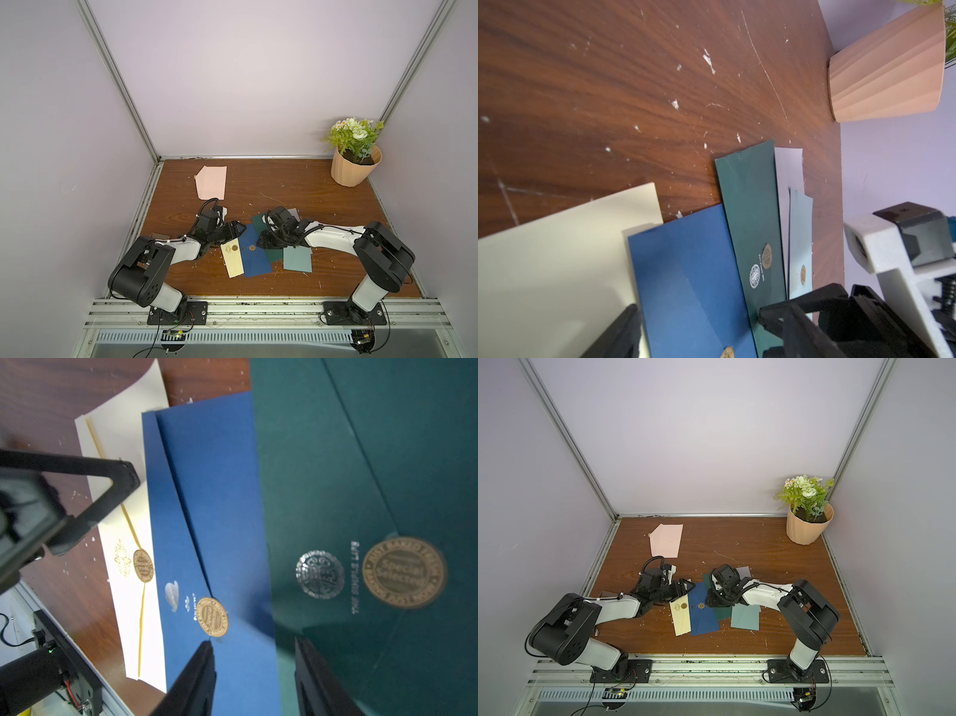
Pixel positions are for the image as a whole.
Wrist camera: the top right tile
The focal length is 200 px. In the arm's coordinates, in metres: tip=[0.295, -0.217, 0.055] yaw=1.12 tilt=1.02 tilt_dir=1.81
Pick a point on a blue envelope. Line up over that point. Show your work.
Blue envelope: at (687, 278)
Going straight down, the gripper lands at: (668, 293)
Error right in the picture: about 0.014 m
Error up in the picture: about 0.005 m
Picture right, in the arm's axes = (cos(yaw), sin(yaw)) = (cos(1.12), sin(1.12)) = (0.436, 0.900)
Picture up, in the arm's axes = (-sin(yaw), cos(yaw)) = (-0.900, 0.436)
Move = error right * picture right + error up * picture up = 0.014 * (0.436, 0.900) + 0.005 * (-0.900, 0.436) = (0.002, 0.015) m
Target = tip + move = (0.295, -0.217) + (0.002, 0.015) = (0.297, -0.202) m
Distance to move = sqrt(0.002^2 + 0.015^2) = 0.015 m
Already lined up (within 0.02 m)? 0.015 < 0.02, so yes
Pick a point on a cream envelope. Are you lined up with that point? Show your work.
Cream envelope: at (531, 278)
Going straight down, the gripper lands at: (668, 293)
Error right in the picture: about -0.061 m
Error up in the picture: about 0.020 m
Picture right, in the arm's axes = (cos(yaw), sin(yaw)) = (cos(1.12), sin(1.12)) = (0.436, 0.900)
Picture up, in the arm's axes = (-sin(yaw), cos(yaw)) = (-0.900, 0.436)
Move = error right * picture right + error up * picture up = -0.061 * (0.436, 0.900) + 0.020 * (-0.900, 0.436) = (-0.045, -0.046) m
Target = tip + move = (0.295, -0.217) + (-0.045, -0.046) = (0.250, -0.263) m
Distance to move = sqrt((-0.045)^2 + (-0.046)^2) = 0.064 m
Lined up (within 0.02 m)? 0.064 >= 0.02, so no
